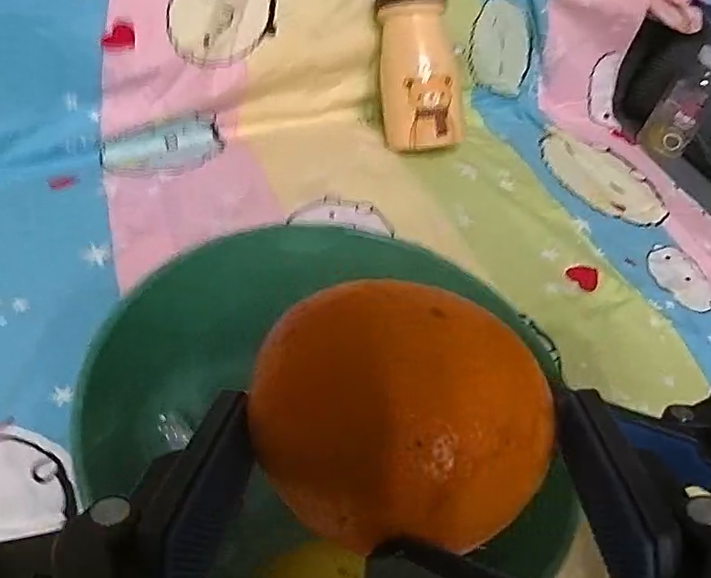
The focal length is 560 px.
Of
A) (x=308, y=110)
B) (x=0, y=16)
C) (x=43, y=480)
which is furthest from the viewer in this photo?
(x=308, y=110)

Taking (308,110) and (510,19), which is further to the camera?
(510,19)

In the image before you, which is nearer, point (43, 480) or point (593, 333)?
point (43, 480)

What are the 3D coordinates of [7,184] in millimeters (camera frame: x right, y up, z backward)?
(-276, 76, -375)

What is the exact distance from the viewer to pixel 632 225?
0.485 metres

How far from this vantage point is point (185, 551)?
0.078 m

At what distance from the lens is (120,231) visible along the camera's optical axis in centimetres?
35.6

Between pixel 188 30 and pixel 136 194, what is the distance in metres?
0.131

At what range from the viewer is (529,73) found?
1.856 feet

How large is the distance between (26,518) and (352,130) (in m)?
0.399

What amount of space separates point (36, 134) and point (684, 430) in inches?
18.01

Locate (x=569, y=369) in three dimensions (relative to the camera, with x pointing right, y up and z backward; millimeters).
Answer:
(136, -53, -337)

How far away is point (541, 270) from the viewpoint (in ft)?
1.306

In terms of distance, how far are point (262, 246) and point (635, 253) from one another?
0.343 meters

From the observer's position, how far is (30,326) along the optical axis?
0.293m

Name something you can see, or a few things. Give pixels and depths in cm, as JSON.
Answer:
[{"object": "striped cloth", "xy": [29, 72], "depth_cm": 35.3}, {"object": "orange", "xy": [395, 391], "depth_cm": 9.2}, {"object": "bottle", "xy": [418, 79], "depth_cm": 42.9}, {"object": "green bowl", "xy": [114, 354], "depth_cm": 21.8}]

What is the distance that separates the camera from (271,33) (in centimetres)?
41.9

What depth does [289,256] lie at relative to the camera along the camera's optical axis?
279mm
